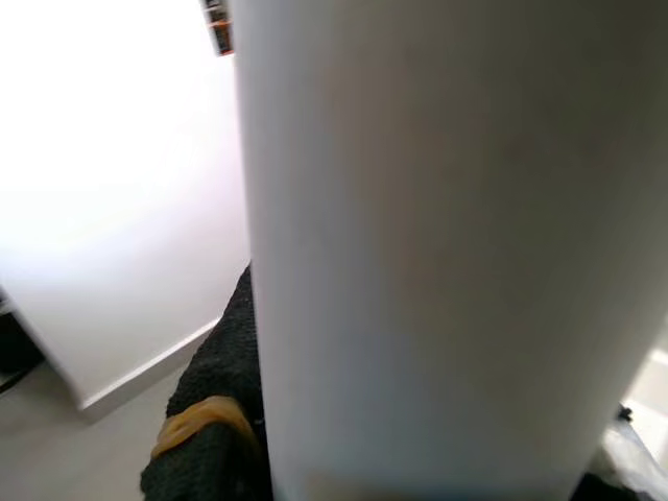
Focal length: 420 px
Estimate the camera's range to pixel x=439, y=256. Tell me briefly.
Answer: Estimated at 4.5 cm.
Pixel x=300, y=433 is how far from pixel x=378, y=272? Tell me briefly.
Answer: My estimate is 3.1 cm.
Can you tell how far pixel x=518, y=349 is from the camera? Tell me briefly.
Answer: The camera is 4.8 cm from pixel x=518, y=349.
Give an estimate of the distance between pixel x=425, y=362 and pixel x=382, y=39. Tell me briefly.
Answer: Roughly 3.6 cm in a straight line.
